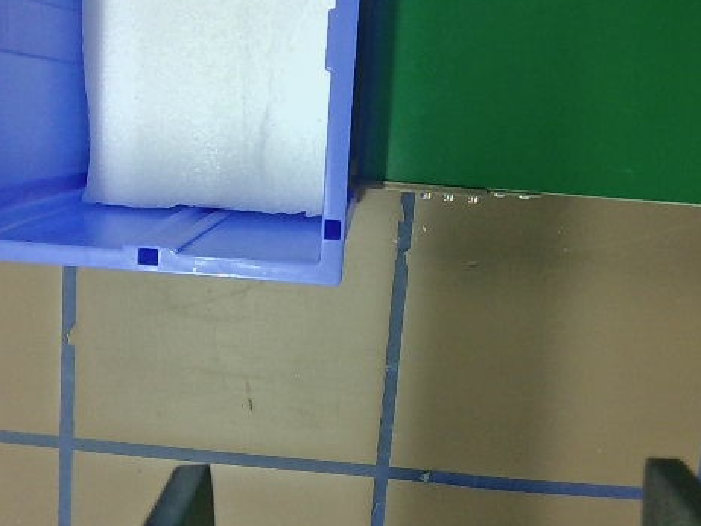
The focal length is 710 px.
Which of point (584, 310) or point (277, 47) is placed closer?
point (277, 47)

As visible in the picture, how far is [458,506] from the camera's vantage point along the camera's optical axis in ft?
1.787

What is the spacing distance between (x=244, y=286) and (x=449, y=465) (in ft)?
0.671

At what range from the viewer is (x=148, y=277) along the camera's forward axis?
1.705 feet

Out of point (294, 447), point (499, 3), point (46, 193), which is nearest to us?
point (499, 3)

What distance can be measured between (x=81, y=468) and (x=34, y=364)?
0.293 feet

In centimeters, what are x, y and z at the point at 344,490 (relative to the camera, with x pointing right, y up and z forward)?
(-0.4, -17.3, 54.7)

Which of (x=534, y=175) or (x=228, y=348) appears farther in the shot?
(x=228, y=348)

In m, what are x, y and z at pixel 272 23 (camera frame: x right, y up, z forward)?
(-0.049, 0.152, 0.441)

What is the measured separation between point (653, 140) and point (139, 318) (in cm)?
37.2

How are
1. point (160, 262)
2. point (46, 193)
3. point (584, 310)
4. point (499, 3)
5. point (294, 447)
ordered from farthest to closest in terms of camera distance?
point (294, 447)
point (584, 310)
point (46, 193)
point (499, 3)
point (160, 262)

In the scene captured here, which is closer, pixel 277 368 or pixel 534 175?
pixel 534 175

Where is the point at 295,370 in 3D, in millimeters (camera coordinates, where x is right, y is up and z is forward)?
(-40, -79, 529)

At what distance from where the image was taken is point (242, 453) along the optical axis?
0.545 meters

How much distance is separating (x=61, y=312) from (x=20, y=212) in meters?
0.141

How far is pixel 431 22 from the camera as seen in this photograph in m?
0.400

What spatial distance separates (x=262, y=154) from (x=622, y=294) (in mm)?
273

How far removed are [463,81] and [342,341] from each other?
21.3cm

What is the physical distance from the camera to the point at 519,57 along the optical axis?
40.2 cm

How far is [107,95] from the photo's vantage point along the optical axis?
1.492 feet

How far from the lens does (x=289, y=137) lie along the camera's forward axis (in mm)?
456

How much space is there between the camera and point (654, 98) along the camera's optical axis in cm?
40.3

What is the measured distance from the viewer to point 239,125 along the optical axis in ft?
1.495
